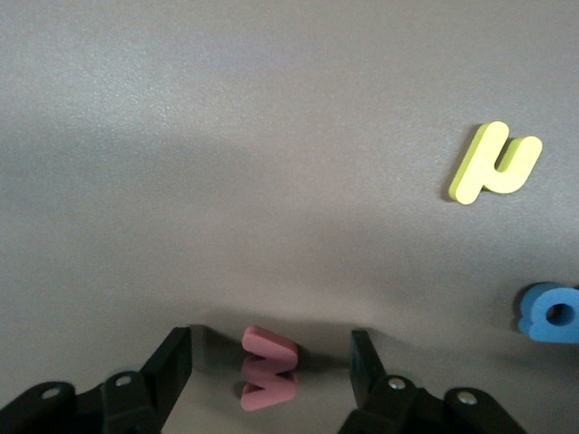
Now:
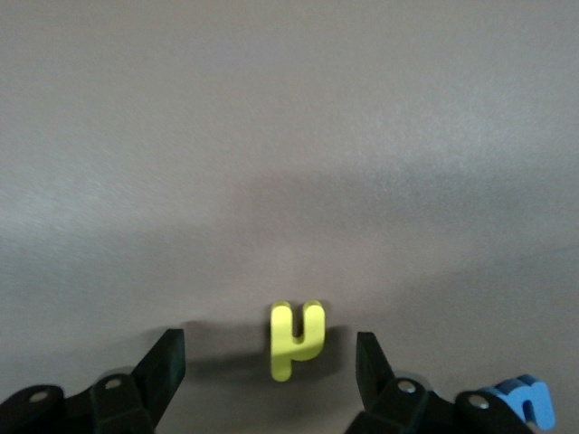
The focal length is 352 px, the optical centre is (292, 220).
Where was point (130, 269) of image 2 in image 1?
[359, 20]
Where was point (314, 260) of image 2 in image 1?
[548, 96]
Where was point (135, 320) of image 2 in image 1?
[339, 77]
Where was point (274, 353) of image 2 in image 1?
[469, 171]
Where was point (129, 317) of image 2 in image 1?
[335, 71]
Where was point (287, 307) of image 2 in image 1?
[505, 128]
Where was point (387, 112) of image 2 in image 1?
out of view
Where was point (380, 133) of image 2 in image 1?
out of view
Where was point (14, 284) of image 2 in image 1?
out of view
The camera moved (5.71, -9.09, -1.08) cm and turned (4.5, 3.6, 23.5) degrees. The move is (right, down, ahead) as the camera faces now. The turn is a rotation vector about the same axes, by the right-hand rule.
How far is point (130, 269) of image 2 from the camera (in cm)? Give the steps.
Same point in image 1: (359, 20)
Lens distortion: small
With the camera's turn undone = (359, 20) rotated by (-4.5, -3.6, -23.5) degrees = (259, 50)
Parallax in y = 50 - 269 = -219 px
Pixels from centre = 50 - 220 = -170 px
Depth = (focal length * move down - pixels from centre * move ahead) / parallax = (352 * (-9.09) - (-170) * (-1.08)) / (-219) = (-3199.68 - 183.6) / (-219) = -3383.28 / (-219) = 15.4 cm
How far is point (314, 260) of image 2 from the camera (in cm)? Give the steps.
Same point in image 1: (548, 96)
Lens distortion: small
With the camera's turn undone = (548, 96) rotated by (-4.5, -3.6, -23.5) degrees = (449, 49)
Parallax in y = 49 - 260 = -211 px
Pixels from centre = 49 - 220 = -171 px
Depth = (focal length * move down - pixels from centre * move ahead) / parallax = (352 * (-9.09) - (-171) * (-1.08)) / (-211) = (-3199.68 - 184.68) / (-211) = -3384.36 / (-211) = 16.0 cm
